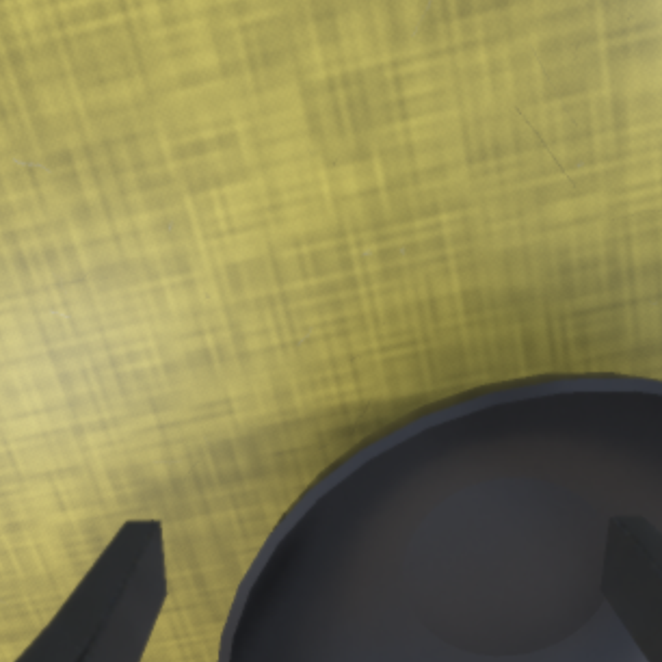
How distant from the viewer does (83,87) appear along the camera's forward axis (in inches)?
5.75

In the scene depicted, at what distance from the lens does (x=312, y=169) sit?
15.1 cm

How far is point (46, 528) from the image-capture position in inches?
7.38

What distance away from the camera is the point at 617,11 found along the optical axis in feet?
0.452

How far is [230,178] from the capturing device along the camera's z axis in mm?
152

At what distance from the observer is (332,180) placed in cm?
15.2

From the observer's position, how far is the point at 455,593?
0.615 feet

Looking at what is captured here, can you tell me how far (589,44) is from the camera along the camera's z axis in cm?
14.0
